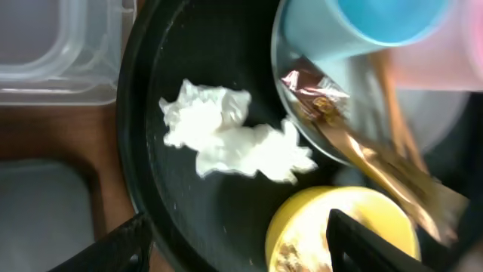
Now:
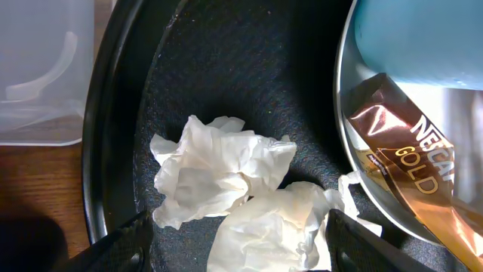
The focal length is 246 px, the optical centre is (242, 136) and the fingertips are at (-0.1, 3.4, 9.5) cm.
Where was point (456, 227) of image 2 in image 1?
[348, 141]
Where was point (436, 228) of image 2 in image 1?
[340, 145]
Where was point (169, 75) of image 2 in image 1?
[168, 61]
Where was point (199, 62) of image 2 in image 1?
[186, 52]
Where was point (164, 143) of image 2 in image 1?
[167, 102]
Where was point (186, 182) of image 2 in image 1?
[183, 116]
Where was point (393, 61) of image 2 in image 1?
[309, 43]
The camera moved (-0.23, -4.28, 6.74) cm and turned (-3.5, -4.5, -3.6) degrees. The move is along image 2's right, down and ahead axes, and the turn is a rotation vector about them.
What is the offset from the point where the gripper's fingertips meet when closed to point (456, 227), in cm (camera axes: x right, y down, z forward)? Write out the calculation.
Same point in image 1: (348, 141)
Lens distortion: small
Corrected for the turn = (348, 141) rotated by (3.5, 4.5, 3.6) degrees = (372, 133)
Shift in y = 133 − 227 = -94 px
Pixels from centre = 133 − 136 = -3 px
Depth = (focal length × move down − pixels from centre × move ahead) ÷ shift = (246 × (-4.28) − (-3) × 6.74) ÷ (-94) = (-1052.88 − (-20.22)) ÷ (-94) = -1032.66 ÷ (-94) = 11.0 cm
Right of the camera = (x − centre x) × depth ÷ focal length = (456 − 242) × 11.0 ÷ 246 = 9.6 cm
Down from the camera = (y − centre y) × depth ÷ focal length = (227 − 136) × 11.0 ÷ 246 = 4.1 cm
From the fingertips = (right, down, depth) − fingertips = (9.6, 4.1, 11.0) − (-0.1, 3.4, 9.5) = (9.7, 0.7, 1.5) cm
If I closed now, would that point be between the fingertips? no
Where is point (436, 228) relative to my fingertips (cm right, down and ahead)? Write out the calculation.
Same point in image 1: (340, 145)
Lens distortion: small
Corrected for the turn = (340, 145) rotated by (3.5, 4.5, 3.6) degrees = (363, 137)
Shift in y = 137 − 228 = -91 px
Pixels from centre = 137 − 136 = 1 px
Depth = (focal length × move down − pixels from centre × move ahead) ÷ shift = (246 × (-4.28) − 1 × 6.74) ÷ (-91) = (-1052.88 − 6.74) ÷ (-91) = -1059.62 ÷ (-91) = 11.6 cm
Right of the camera ≈ 9.3 cm
Down from the camera ≈ 4.4 cm
From the fingertips = (right, down, depth) − fingertips = (9.3, 4.4, 11.6) − (-0.1, 3.4, 9.5) = (9.4, 1.0, 2.1) cm
If I closed now, would that point be between the fingertips? no
